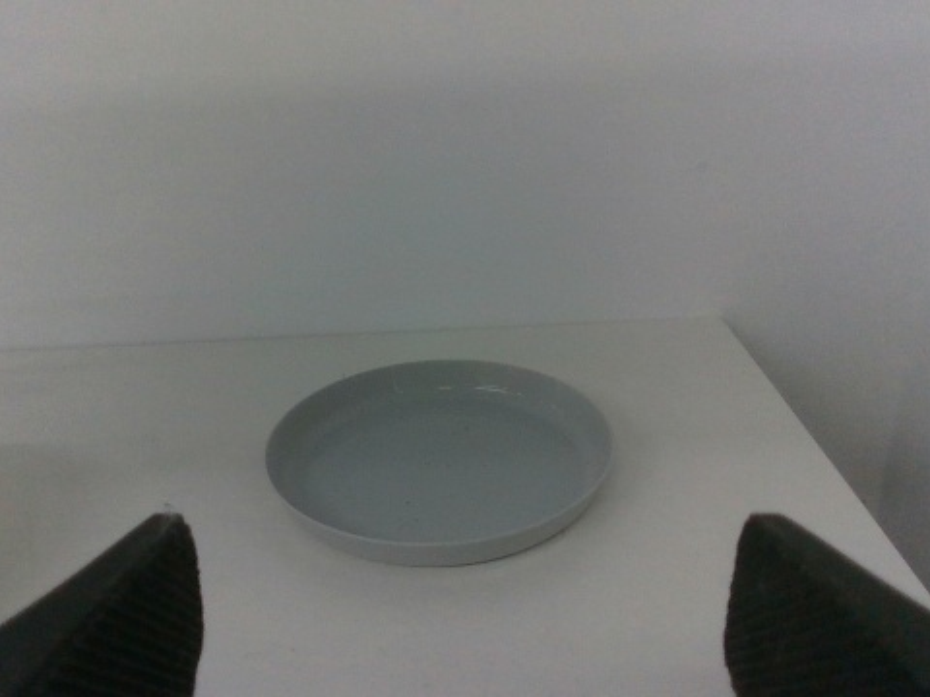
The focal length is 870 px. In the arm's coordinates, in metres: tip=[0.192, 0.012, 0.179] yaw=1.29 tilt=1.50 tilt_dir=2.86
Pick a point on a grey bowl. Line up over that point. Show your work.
Grey bowl: pixel (438, 461)
Where the gripper would land: below the image
Error right in the image ≈ -0.001 m
Error up in the image ≈ 0.320 m
Image right, in the arm's axes = (cos(yaw), sin(yaw)) = (cos(1.29), sin(1.29)) = (0.277, 0.961)
Image up, in the arm's axes = (-sin(yaw), cos(yaw)) = (-0.961, 0.277)
Move = error right * image right + error up * image up = -0.001 * (0.277, 0.961) + 0.320 * (-0.961, 0.277) = (-0.308, 0.088) m
Target = tip + move = (0.192, 0.012) + (-0.308, 0.088) = (-0.116, 0.100) m
Length of the move = sqrt((-0.308)^2 + 0.088^2) = 0.320 m
Already lined up (within 0.02 m)? 0.320 >= 0.02, so no
